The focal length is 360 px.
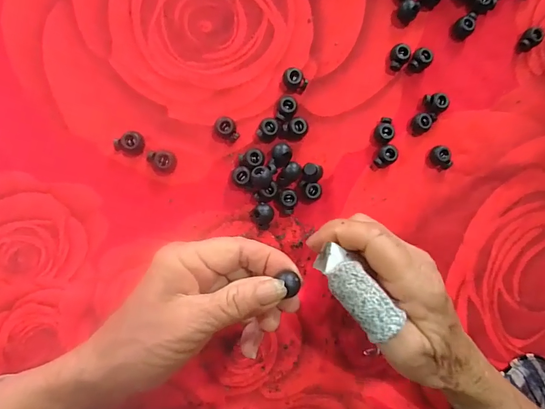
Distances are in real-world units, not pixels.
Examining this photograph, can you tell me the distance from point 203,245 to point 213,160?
0.08 metres

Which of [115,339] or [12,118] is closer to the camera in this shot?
[115,339]

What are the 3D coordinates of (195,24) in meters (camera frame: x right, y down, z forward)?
(-0.056, -0.133, 0.267)

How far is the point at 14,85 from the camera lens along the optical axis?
25.6 cm

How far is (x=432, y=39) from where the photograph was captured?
280 millimetres

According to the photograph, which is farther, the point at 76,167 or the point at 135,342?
the point at 76,167

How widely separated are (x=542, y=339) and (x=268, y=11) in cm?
35.0

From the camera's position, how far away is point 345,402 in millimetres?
268

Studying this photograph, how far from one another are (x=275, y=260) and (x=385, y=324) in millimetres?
71

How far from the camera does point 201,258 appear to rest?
21.1cm

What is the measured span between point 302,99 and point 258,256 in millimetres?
131

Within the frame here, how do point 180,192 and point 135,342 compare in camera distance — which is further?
point 180,192

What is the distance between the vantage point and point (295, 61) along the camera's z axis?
27.4 centimetres

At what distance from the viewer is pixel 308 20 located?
0.27m

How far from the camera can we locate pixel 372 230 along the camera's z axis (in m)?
0.20

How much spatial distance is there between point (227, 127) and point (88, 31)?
11.7cm

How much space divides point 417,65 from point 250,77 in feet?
0.42

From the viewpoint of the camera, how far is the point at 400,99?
10.86 inches

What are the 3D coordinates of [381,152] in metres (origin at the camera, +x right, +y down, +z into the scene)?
(0.084, -0.039, 0.266)

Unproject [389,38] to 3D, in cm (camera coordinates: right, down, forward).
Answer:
(9.3, -13.1, 27.5)

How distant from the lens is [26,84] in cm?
25.7
